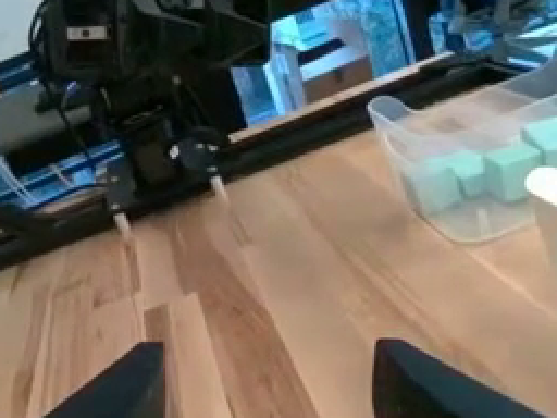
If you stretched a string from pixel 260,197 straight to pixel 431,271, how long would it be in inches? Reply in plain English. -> Pixel 260,197 and pixel 431,271 sit about 10.0 inches from each other.
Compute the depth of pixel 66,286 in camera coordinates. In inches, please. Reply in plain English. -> Pixel 66,286 has a depth from the camera of 24.7 inches.
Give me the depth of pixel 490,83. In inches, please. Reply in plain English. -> Relative to the camera, pixel 490,83 sits at a depth of 30.5 inches.
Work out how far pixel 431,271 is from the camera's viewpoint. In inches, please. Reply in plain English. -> The estimated depth of pixel 431,271 from the camera is 18.3 inches.
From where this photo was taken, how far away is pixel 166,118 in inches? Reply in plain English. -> Pixel 166,118 appears at a camera distance of 28.5 inches.
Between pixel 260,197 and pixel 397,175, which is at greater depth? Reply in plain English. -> Comparing how far pixel 260,197 and pixel 397,175 are from the camera, the farther is pixel 260,197.
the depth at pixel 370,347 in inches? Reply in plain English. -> Pixel 370,347 sits 16.1 inches from the camera.
